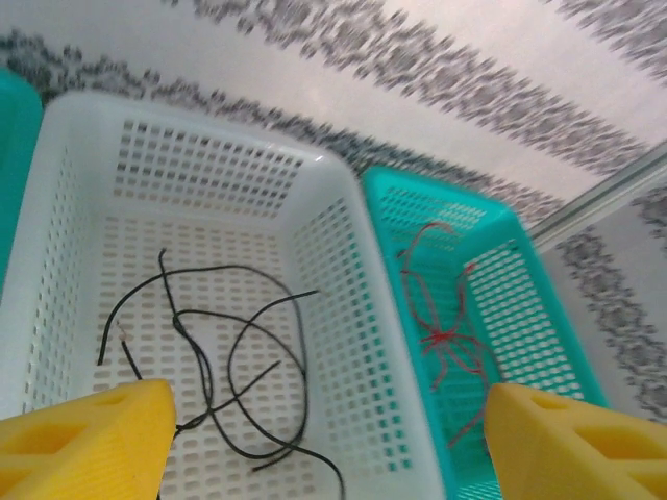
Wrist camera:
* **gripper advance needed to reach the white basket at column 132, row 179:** 11.3 inches
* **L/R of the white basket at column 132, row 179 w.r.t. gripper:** Left
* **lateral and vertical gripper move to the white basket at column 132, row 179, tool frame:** 7.0 inches left, 1.1 inches down
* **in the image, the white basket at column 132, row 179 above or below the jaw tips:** Above
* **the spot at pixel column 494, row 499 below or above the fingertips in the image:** Below
